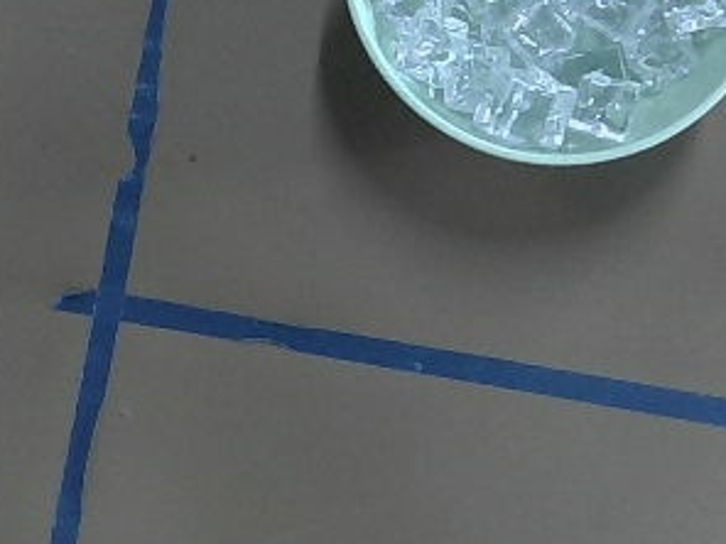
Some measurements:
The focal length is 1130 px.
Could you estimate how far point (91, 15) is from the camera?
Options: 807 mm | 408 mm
408 mm
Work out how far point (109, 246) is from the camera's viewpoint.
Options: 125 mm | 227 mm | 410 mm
410 mm
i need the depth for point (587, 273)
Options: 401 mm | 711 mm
401 mm
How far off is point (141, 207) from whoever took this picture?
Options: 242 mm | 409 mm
409 mm
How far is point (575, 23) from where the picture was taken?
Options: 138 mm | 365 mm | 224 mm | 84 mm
365 mm
